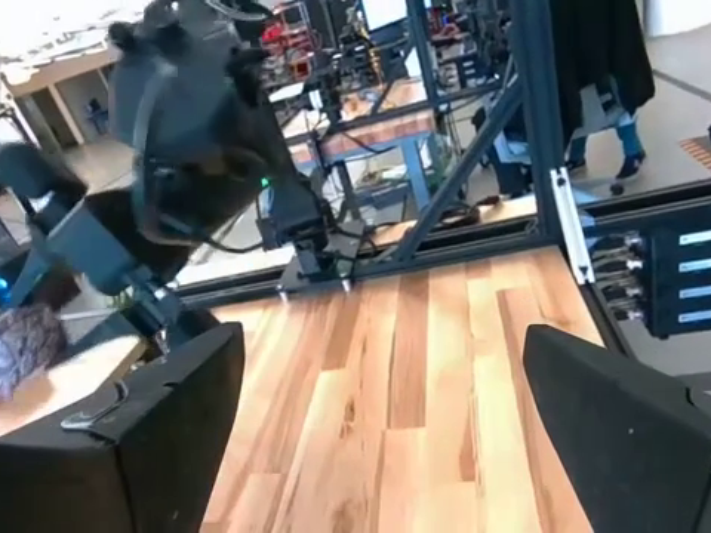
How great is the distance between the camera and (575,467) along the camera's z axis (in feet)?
0.29

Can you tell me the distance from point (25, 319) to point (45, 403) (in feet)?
0.40

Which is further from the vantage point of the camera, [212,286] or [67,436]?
[212,286]

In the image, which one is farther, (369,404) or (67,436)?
(369,404)

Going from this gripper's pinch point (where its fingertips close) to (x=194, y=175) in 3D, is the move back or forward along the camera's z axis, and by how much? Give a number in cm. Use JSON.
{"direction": "forward", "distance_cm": 16.5}

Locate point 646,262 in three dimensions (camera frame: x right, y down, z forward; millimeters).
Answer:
(416, -5, 686)

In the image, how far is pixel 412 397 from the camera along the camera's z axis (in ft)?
1.70

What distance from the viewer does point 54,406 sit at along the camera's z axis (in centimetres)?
41.5

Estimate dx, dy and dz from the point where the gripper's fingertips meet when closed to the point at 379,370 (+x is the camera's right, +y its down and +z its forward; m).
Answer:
(0.021, 0.104, 0.462)

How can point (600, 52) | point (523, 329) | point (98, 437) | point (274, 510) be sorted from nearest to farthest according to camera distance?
point (98, 437) → point (274, 510) → point (523, 329) → point (600, 52)

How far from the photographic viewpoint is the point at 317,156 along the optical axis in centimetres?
182.9

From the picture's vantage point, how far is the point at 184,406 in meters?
0.07

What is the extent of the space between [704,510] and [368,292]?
2.227 ft

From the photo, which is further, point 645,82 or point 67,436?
point 645,82

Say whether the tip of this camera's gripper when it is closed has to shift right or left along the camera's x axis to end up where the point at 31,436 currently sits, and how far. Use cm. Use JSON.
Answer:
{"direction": "left", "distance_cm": 5.4}

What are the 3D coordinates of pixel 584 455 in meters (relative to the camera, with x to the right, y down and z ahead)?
(0.041, 0.034, 0.086)

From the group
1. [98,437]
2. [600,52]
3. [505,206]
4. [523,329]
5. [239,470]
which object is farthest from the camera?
[600,52]

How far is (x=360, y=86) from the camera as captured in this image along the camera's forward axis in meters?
2.21

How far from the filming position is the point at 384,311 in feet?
2.23

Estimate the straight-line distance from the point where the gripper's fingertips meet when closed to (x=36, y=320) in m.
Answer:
0.34

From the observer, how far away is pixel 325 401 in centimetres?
54.9

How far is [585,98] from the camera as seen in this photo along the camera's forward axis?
7.301ft

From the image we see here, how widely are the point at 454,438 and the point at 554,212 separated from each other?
1.222 ft

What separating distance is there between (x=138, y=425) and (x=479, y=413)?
0.45m

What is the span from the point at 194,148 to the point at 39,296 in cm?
18.4

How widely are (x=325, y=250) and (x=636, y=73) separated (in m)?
2.19

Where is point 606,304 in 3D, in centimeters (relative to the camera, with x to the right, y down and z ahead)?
(29.2, 4.4, 55.9)
